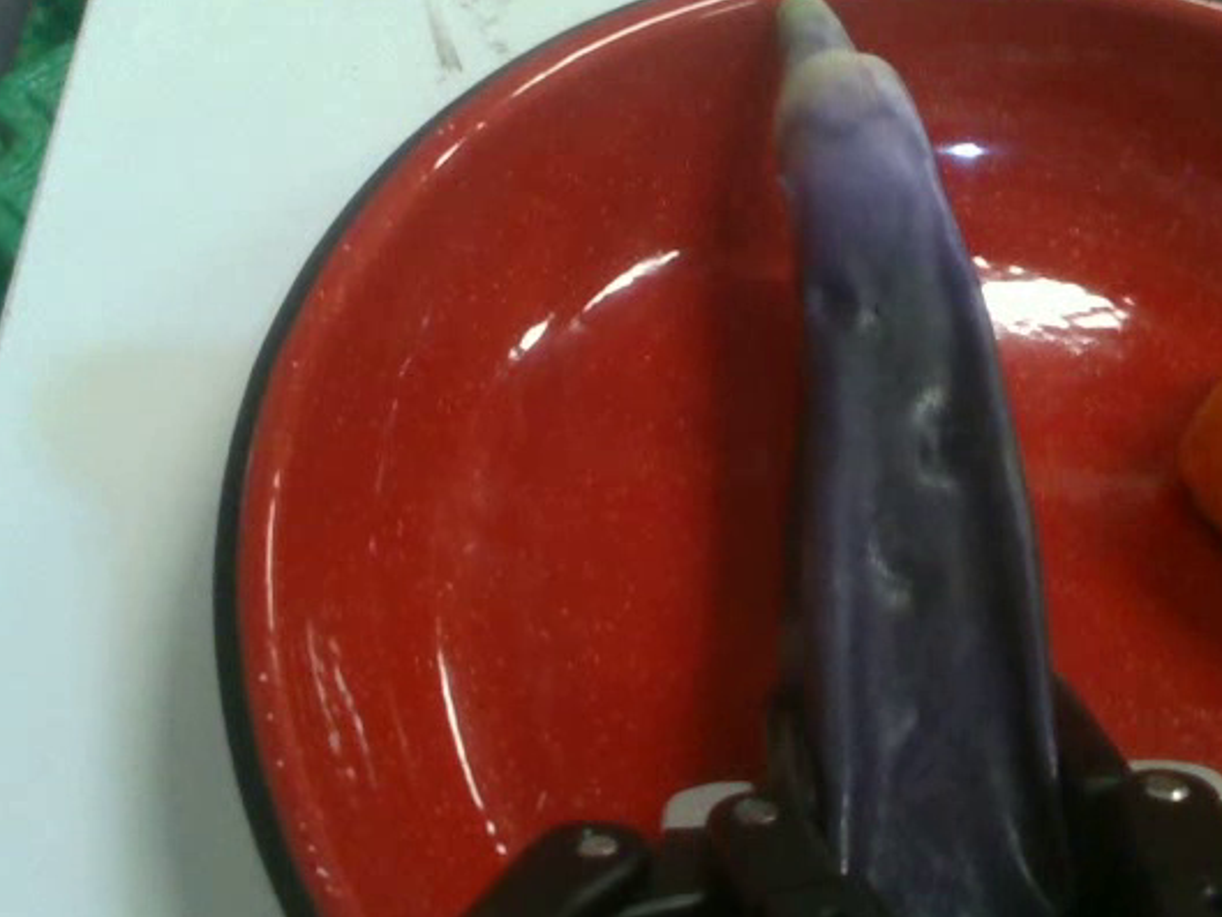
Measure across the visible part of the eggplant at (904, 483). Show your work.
Physical size ≈ 3.0 cm
Edge pixels: (803, 492), (1019, 474)
Apparent size = sqrt((1019 - 803)^2 + (492 - 474)^2) = 217 px
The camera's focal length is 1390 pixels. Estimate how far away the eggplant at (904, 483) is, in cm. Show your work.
Depth = focal length * physical size / apparent size = 1390 * 3.0 / 217 = 19.2 cm
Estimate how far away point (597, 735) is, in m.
0.213
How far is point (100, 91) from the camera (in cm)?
27.5
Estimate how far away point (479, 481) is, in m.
0.234
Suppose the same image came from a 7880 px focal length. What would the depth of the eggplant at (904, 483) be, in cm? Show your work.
Depth = focal length * physical size / apparent size = 7880 * 3.0 / 217 = 108.9 cm
